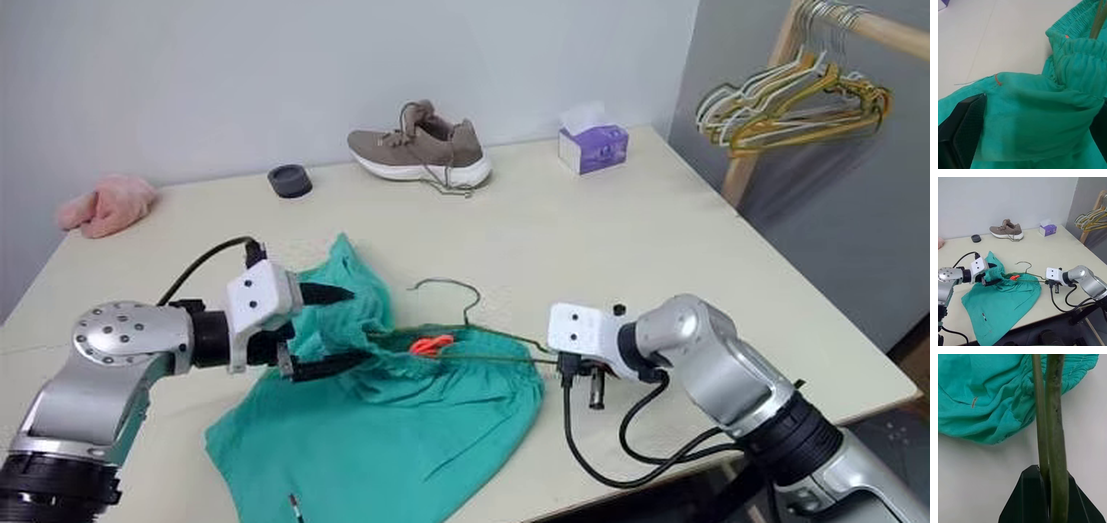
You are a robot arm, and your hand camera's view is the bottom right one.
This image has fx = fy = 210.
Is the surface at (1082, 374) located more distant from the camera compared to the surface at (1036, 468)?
Yes.
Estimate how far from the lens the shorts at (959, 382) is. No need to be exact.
5 in.
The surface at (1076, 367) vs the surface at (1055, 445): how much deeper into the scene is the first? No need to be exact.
2 in.
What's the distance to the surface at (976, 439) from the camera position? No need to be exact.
5 in.
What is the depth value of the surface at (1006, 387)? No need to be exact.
5 in.
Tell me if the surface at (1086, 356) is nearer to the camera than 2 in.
No.
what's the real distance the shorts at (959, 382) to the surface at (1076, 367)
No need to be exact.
3 in.
